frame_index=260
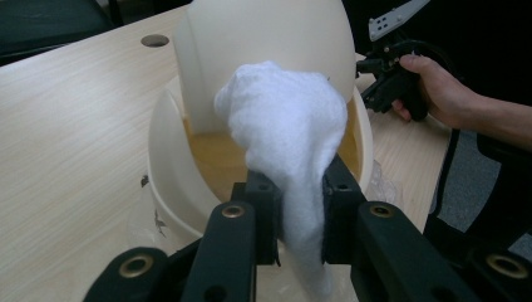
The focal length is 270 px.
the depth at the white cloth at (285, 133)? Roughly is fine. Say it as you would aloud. Eighty-six millimetres
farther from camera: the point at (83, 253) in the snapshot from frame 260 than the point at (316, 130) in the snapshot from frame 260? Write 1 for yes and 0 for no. 1
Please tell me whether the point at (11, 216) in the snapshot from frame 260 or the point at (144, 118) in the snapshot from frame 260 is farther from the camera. The point at (144, 118) in the snapshot from frame 260
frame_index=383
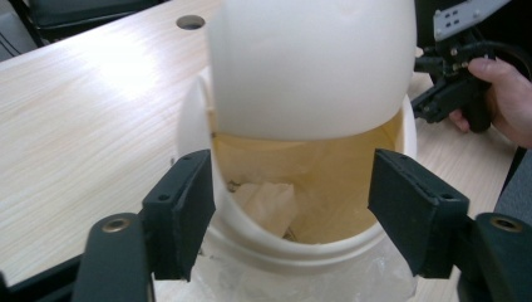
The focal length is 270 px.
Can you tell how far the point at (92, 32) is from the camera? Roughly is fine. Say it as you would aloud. Four hundred twenty-nine millimetres
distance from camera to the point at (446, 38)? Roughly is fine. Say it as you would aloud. Two hundred eighty-one millimetres
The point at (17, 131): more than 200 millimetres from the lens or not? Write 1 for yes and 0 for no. 1
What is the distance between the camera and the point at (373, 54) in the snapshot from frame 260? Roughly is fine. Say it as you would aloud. Three hundred ninety-eight millimetres
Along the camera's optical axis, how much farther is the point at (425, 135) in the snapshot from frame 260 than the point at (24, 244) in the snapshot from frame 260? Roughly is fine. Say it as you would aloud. One hundred fifty-one millimetres
